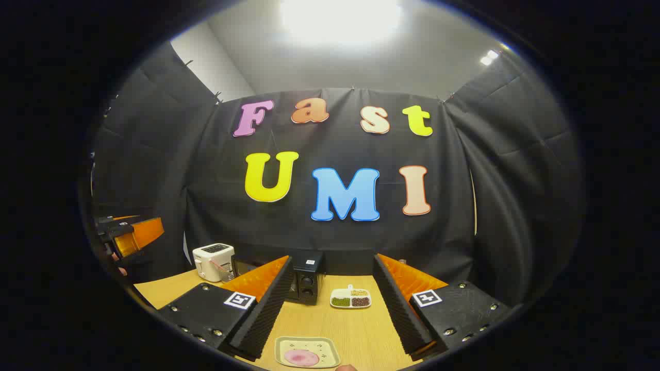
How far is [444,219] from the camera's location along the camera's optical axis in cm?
77.7

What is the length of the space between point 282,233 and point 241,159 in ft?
1.90

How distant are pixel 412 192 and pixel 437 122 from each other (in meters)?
0.67

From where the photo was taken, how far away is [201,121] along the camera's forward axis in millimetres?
949

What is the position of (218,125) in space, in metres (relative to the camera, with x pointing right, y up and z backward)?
(-0.899, 0.568, -0.986)

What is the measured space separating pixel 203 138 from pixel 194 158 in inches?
7.87

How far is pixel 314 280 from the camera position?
0.48 metres

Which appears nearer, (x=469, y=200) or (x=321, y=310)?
(x=321, y=310)

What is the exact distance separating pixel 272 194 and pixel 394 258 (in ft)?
2.51

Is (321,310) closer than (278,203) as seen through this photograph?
Yes

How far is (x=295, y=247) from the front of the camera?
0.80 m

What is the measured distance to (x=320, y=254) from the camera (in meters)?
0.65

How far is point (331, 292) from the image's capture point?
58.4 centimetres

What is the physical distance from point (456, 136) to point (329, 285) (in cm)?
130.3

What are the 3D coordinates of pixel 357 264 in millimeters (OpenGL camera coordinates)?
(129, -438, -764)

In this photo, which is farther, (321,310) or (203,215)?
(203,215)

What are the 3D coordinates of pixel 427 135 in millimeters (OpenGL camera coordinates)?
(626, 401, -897)

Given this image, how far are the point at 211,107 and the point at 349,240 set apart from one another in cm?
164.9

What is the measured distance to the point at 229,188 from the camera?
87.6 centimetres

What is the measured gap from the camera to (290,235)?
2.658ft

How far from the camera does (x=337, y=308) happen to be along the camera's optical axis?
45.0cm
